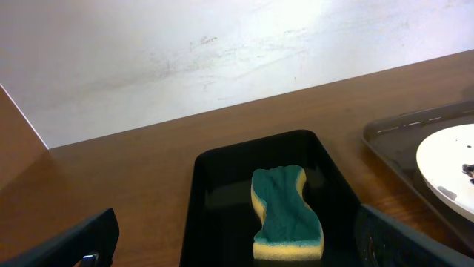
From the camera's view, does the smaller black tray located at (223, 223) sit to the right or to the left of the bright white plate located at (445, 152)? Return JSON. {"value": "left"}
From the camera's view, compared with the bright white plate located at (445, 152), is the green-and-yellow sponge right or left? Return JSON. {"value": "left"}
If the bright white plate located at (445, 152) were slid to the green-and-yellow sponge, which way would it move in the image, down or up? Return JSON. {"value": "down"}
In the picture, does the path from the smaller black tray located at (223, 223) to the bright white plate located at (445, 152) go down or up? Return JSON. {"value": "up"}
